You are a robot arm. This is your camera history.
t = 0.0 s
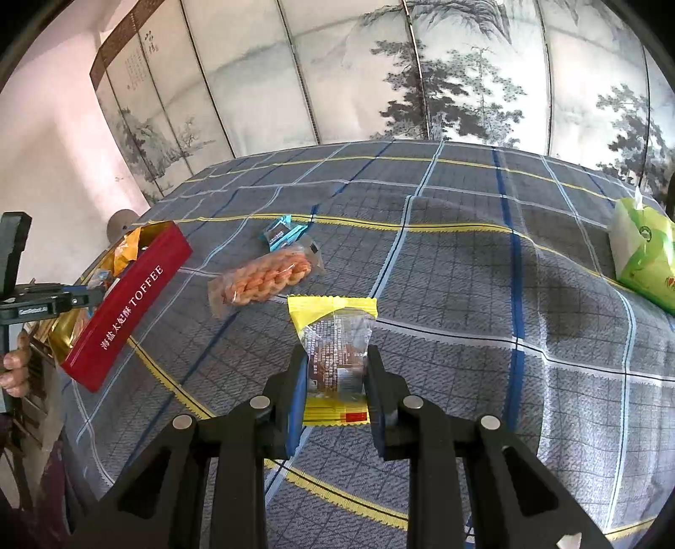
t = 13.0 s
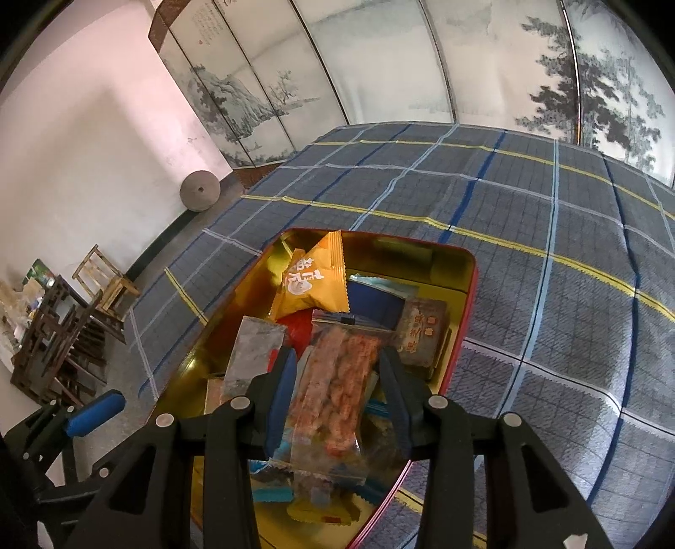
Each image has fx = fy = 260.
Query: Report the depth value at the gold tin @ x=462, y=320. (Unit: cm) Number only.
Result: 12.6
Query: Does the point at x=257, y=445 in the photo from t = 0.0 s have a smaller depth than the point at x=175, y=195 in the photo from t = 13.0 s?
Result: Yes
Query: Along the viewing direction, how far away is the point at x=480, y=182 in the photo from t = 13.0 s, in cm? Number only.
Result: 27.1
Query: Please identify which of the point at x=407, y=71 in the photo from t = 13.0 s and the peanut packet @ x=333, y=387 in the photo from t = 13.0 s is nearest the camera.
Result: peanut packet @ x=333, y=387 in the photo from t = 13.0 s
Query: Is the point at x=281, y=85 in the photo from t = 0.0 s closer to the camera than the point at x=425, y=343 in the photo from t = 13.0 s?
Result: No
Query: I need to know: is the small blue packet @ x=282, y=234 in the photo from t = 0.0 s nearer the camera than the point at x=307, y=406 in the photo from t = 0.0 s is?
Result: No
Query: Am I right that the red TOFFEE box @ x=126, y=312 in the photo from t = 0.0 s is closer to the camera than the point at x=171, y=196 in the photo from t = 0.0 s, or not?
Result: Yes
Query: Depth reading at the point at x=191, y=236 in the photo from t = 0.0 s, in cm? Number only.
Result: 34.8
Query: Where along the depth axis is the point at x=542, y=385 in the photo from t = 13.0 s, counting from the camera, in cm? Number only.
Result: 12.0
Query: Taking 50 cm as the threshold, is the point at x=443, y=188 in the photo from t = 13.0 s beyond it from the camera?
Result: No
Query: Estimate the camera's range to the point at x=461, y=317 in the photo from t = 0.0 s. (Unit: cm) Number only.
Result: 15.8
